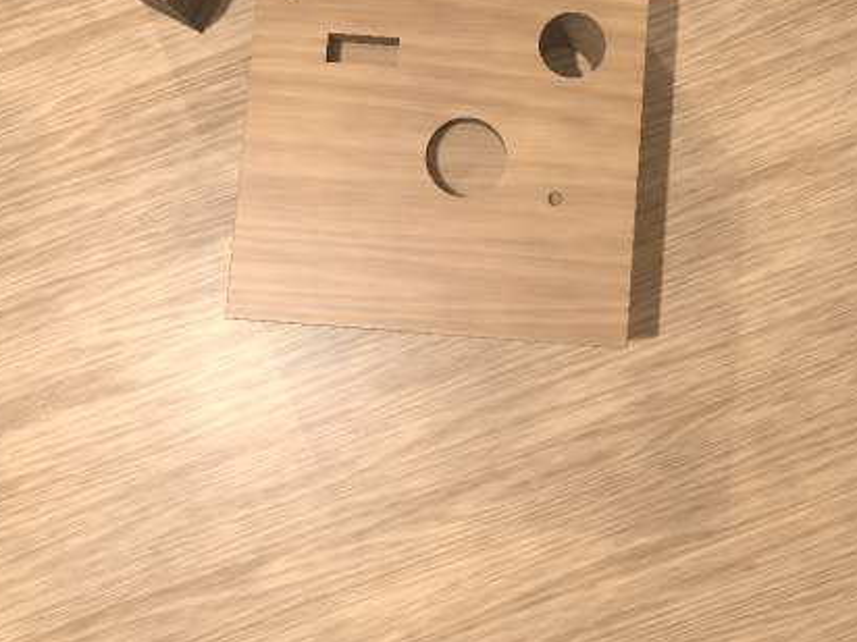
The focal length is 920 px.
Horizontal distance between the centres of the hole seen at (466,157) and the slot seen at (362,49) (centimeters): 6.0 centimeters
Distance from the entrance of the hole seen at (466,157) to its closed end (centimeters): 1.2 centimeters
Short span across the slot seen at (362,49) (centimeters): 1.2 centimeters
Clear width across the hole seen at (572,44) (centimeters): 2.7 centimeters
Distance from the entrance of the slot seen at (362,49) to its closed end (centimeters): 1.2 centimeters
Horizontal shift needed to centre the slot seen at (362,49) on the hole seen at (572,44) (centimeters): 8.4 centimeters
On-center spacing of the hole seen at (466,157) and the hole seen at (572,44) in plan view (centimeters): 6.2 centimeters
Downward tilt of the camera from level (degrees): 86 deg
